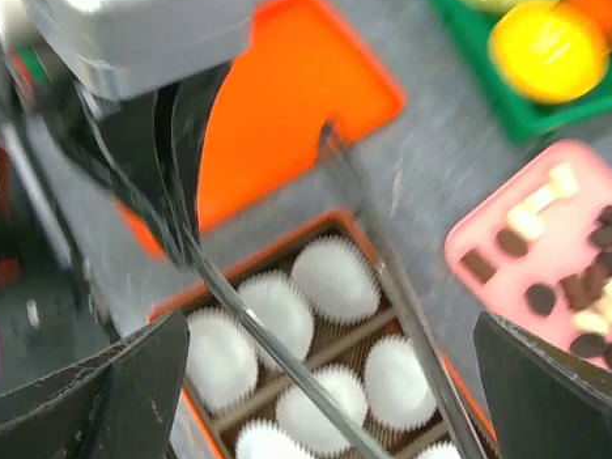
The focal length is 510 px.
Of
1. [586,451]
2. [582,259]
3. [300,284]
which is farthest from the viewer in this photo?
[582,259]

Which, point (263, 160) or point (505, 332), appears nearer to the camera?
point (505, 332)

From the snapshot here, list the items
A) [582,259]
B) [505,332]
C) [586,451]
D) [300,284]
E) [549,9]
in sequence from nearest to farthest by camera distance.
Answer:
[586,451], [505,332], [300,284], [582,259], [549,9]

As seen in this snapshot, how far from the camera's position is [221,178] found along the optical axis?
539mm

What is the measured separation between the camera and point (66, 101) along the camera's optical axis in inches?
6.72

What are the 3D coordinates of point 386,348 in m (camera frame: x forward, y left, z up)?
(0.455, -0.073, -0.108)

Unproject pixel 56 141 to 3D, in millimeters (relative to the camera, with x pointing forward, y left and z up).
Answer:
(224, 105, 37)

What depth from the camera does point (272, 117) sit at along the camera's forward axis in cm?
56.9

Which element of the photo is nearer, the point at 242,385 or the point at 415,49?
the point at 242,385

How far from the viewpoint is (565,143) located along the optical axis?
0.575 m

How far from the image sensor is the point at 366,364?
1.472 feet

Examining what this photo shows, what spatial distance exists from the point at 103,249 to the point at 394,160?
0.312 meters

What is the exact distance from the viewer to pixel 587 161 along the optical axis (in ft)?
1.867

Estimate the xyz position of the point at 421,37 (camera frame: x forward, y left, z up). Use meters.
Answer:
(0.623, -0.141, 0.233)

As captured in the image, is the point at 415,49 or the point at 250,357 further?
the point at 415,49

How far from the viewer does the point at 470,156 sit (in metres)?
0.566

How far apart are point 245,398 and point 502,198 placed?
34.0 centimetres

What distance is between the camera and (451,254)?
520mm

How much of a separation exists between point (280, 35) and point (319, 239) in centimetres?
26.9

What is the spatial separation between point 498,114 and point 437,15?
16.2 cm

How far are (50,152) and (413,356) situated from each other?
0.416 m

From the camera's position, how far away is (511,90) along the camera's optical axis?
526 mm

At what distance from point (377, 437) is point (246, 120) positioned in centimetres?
34.9
